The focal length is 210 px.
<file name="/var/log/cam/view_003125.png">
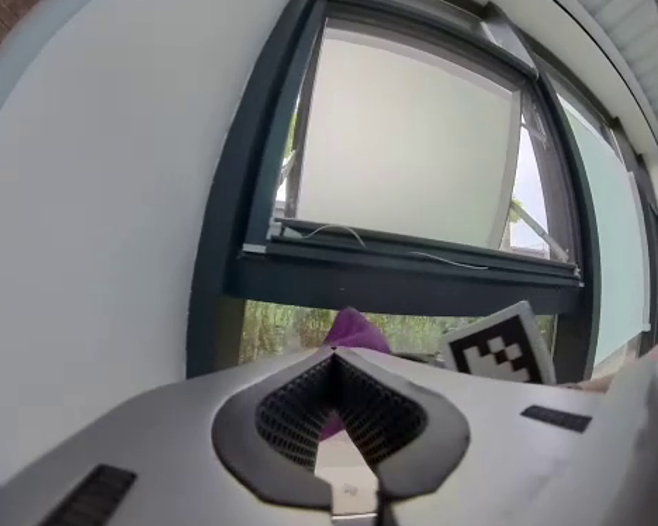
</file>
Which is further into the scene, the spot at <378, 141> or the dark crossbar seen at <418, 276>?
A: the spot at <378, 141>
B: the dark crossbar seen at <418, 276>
A
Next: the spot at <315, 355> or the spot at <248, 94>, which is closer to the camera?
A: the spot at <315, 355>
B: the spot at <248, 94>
A
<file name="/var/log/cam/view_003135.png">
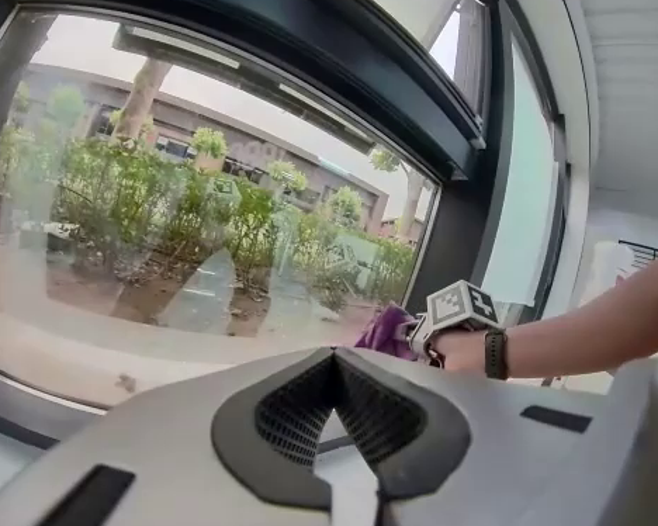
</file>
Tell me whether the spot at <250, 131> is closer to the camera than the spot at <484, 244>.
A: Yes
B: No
A
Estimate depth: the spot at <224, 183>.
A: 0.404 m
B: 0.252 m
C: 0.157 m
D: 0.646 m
B
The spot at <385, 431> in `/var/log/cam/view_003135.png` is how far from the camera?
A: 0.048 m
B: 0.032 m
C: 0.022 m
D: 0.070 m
D
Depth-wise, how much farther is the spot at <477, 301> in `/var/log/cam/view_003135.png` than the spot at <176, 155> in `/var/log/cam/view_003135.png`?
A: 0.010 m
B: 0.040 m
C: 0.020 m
B
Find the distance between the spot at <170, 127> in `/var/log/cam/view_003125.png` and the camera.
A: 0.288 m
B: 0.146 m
B
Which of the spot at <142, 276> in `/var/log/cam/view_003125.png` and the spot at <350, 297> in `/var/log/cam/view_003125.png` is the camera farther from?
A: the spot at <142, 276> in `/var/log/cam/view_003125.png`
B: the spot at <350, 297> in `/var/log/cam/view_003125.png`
B
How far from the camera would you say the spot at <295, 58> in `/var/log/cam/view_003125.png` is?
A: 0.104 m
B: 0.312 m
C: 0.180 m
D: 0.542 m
B
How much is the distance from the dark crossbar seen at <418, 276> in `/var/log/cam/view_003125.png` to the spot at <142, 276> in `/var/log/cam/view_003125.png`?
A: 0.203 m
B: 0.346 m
B
